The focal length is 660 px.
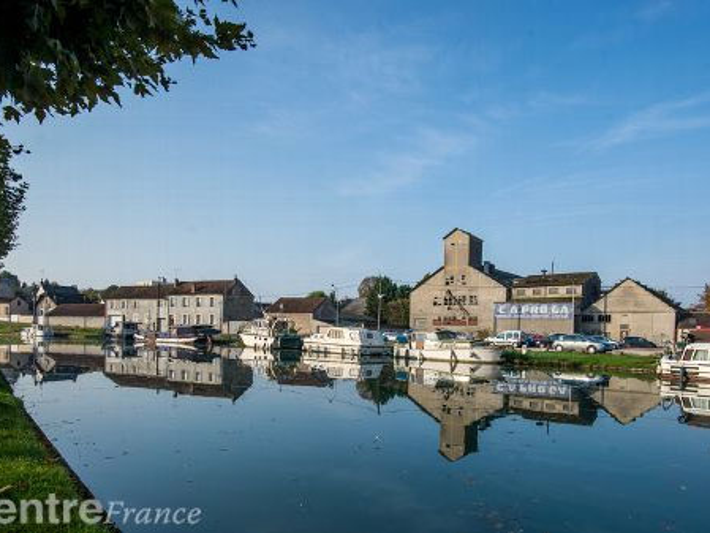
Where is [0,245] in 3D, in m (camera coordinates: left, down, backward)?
(15.00, -0.87, -29.68)

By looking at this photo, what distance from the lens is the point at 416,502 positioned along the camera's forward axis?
12.4 metres

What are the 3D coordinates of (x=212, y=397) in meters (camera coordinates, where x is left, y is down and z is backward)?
(5.81, 5.41, -27.95)

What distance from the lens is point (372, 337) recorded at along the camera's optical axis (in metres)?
57.2

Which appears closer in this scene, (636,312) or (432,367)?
(432,367)

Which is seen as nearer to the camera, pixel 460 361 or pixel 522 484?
pixel 522 484

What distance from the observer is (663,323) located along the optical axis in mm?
59703

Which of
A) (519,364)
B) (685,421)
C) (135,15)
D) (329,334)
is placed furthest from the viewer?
(329,334)

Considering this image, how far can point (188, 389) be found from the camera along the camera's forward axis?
30839 mm

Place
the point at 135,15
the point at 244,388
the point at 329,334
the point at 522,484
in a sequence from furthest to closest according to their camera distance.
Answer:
1. the point at 329,334
2. the point at 244,388
3. the point at 522,484
4. the point at 135,15

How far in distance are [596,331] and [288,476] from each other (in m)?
55.3

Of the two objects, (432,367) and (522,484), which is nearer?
(522,484)

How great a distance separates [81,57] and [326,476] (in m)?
11.0

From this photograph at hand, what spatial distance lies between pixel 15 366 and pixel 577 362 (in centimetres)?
3507

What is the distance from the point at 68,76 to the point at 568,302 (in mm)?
63432

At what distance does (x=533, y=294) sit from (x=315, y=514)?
59.3 m

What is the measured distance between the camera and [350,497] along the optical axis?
12662mm

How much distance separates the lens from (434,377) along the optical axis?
38584 millimetres

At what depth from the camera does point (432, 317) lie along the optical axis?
7315 centimetres

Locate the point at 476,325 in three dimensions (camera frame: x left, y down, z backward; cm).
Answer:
(-1299, 624, -6976)

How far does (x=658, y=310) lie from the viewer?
197 feet

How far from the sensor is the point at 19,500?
957 cm

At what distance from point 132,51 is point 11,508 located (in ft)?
22.1
